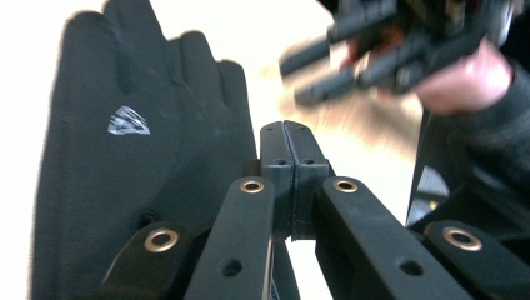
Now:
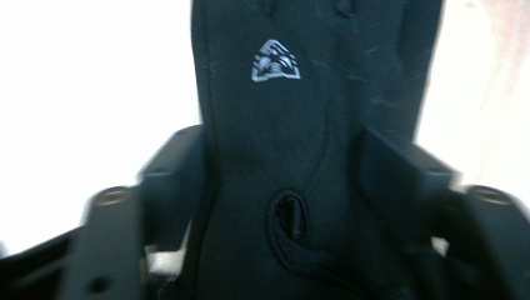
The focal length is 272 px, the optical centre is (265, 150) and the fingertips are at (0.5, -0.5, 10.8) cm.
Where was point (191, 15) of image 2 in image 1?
[55, 83]
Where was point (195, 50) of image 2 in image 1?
[55, 107]
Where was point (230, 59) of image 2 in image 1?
[89, 116]
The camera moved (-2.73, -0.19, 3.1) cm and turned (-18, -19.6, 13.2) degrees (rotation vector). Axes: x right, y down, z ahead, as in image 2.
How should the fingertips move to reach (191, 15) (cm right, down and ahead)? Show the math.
Match in image 1: (55, 83)
Lens distortion: too large to triangulate
Estimated depth ≈ 11.1 cm
Right of the camera = (x - centre x) × depth / focal length = (191 - 265) × 11.1 / 272 = -3.0 cm
Down from the camera = (y - centre y) × depth / focal length = (15 - 150) × 11.1 / 272 = -5.5 cm
From the fingertips = (right, down, depth) - fingertips = (-3.0, -5.5, 11.1) - (0.5, -0.5, 10.8) = (-3.5, -5.0, 0.3) cm
Between the fingers? no
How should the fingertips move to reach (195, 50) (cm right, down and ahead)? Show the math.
Match in image 1: (55, 107)
Lens distortion: small
Without the rotation = (55, 107) rotated by (18, 19.6, -13.2) degrees = (155, 65)
Disparity in x = 155 - 195 = -40 px
Pixels from centre = 155 - 265 = -110 px
Depth = (focal length × move right - pixels from centre × move ahead) / disparity = (272 × (-2.73) - (-110) × 3.1) / (-40) = (-742.56 - (-341)) / (-40) = -401.56 / (-40) = 10.0 cm
Right of the camera = (x - centre x) × depth / focal length = (195 - 265) × 10.0 / 272 = -2.6 cm
Down from the camera = (y - centre y) × depth / focal length = (50 - 150) × 10.0 / 272 = -3.7 cm
From the fingertips = (right, down, depth) - fingertips = (-2.6, -3.7, 10.0) - (0.5, -0.5, 10.8) = (-3.1, -3.2, -0.8) cm
Between the fingers? no
